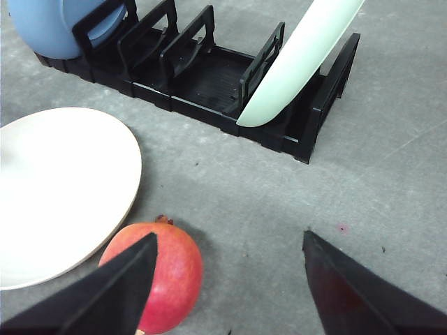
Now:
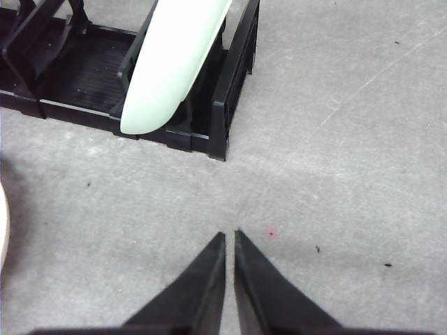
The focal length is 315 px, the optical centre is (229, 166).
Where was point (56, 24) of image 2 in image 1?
[191, 43]
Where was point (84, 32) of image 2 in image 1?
[209, 51]
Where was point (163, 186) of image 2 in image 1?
[254, 175]
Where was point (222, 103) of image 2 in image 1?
[319, 110]
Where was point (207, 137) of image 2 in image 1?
[297, 141]
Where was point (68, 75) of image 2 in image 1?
[192, 82]
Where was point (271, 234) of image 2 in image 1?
[342, 229]
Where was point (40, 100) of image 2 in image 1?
[172, 97]
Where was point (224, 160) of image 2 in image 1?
[307, 163]
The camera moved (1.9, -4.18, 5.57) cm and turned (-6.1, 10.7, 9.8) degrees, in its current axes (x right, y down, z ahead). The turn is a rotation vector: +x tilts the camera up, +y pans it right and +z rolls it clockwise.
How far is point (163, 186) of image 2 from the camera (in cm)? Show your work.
Same point in image 1: (254, 175)
Lens distortion: small
Without the rotation = (254, 175) rotated by (6.1, -10.7, -9.8) degrees = (193, 142)
Shift in y = 142 - 186 = -44 px
Pixels from centre = 142 - 166 = -24 px
Depth = (focal length × move down - pixels from centre × move ahead) / shift = (315 × (-4.18) - (-24) × 5.57) / (-44) = (-1316.7 - (-133.68)) / (-44) = -1183.02 / (-44) = 26.9 cm
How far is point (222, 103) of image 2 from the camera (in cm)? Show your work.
Same point in image 1: (319, 110)
Lens distortion: small
Without the rotation = (319, 110) rotated by (6.1, -10.7, -9.8) degrees = (246, 67)
Shift in y = 67 - 103 = -36 px
Pixels from centre = 67 - 166 = -99 px
Depth = (focal length × move down - pixels from centre × move ahead) / shift = (315 × (-4.18) - (-99) × 5.57) / (-36) = (-1316.7 - (-551.43)) / (-36) = -765.27 / (-36) = 21.3 cm
